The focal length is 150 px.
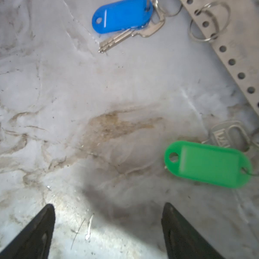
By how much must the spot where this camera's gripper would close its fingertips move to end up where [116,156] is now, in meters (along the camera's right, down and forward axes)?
(0.005, -0.030, 0.017)

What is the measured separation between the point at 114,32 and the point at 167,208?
0.13 meters

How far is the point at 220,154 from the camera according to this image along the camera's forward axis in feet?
0.33

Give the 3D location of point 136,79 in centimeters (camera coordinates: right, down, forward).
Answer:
(0.4, -3.6, 11.3)

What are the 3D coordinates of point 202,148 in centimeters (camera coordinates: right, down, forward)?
(4.6, 1.2, 10.2)

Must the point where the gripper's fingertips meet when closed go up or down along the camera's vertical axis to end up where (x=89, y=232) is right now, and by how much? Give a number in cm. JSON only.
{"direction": "down", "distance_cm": 2.5}

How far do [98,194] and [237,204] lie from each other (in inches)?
3.57

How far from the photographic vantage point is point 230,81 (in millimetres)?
107

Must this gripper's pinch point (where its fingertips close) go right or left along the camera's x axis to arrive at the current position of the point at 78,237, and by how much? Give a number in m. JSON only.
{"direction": "left", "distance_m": 0.025}

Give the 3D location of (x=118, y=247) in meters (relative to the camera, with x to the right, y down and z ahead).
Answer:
(-0.009, 0.081, 0.107)

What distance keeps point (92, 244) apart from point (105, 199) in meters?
0.03

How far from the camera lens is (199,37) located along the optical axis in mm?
110

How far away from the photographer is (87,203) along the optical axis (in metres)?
0.11

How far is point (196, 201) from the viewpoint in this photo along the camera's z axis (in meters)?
0.10

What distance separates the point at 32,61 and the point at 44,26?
0.108ft

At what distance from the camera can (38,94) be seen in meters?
0.12

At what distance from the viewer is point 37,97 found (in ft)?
0.40

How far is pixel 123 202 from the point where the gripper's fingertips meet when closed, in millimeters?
18

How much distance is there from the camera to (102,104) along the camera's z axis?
11.5cm

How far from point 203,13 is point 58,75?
120 mm

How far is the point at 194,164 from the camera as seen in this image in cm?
10.1

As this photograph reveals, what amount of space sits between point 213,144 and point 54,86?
0.13 meters
